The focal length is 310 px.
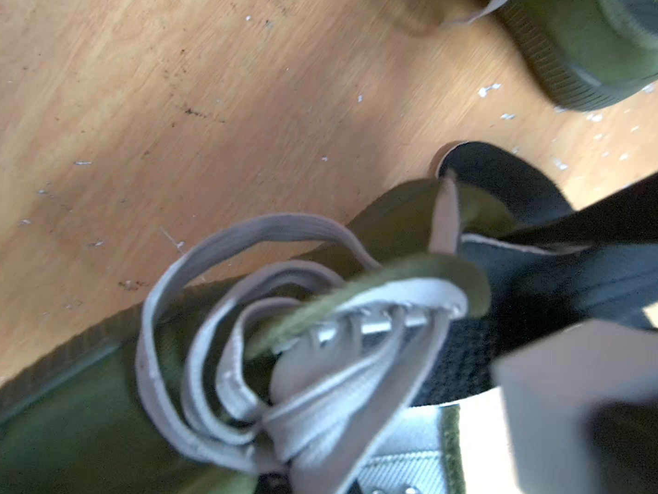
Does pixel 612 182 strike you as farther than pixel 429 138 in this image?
Yes

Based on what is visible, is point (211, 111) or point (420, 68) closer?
point (211, 111)

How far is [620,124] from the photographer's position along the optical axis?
10.67 inches

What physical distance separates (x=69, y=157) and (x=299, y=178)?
0.15 m

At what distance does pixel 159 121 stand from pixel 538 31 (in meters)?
0.25

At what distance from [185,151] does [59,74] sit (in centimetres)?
8.9

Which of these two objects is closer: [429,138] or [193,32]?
[193,32]

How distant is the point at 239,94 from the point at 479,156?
0.578ft

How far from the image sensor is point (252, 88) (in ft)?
0.70

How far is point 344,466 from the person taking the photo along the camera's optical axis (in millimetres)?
69

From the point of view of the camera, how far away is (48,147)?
0.19 m

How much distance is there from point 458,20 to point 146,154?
0.776 feet

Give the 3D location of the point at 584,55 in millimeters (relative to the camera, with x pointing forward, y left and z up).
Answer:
(210, -153, 108)

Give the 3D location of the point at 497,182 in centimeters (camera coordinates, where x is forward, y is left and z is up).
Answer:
(24.3, -12.2, 4.3)

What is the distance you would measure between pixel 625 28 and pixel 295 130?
18.9 centimetres

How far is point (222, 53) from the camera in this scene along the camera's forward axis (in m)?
0.21

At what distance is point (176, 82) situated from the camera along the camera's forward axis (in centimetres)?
20.3

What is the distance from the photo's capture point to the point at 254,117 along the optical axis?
214mm

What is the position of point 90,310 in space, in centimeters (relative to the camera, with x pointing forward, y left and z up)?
(19.5, 16.4, -4.1)

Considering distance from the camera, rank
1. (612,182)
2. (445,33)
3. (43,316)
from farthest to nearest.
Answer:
1. (612,182)
2. (445,33)
3. (43,316)

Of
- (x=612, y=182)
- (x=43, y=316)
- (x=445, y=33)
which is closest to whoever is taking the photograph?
(x=43, y=316)

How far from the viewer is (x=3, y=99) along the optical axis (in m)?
0.18

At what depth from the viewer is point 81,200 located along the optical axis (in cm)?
19.3
